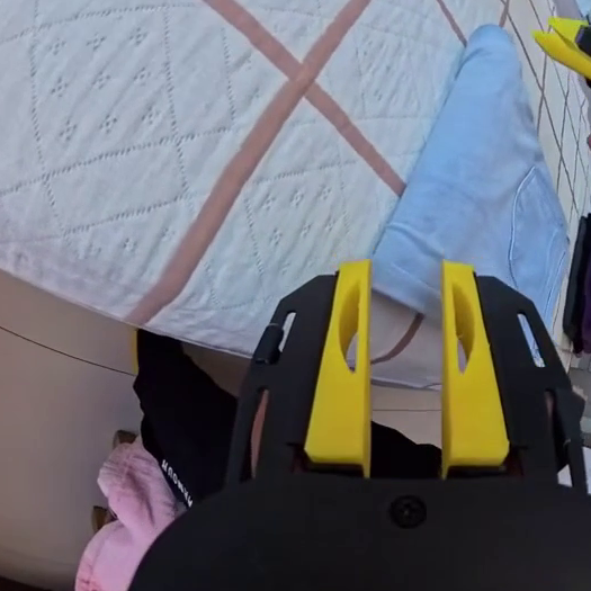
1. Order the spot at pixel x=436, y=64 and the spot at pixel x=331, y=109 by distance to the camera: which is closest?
The spot at pixel x=331, y=109
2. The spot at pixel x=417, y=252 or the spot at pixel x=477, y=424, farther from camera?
The spot at pixel x=417, y=252
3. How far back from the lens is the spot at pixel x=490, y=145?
7.9 in
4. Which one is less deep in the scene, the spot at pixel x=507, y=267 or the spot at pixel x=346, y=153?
The spot at pixel x=346, y=153
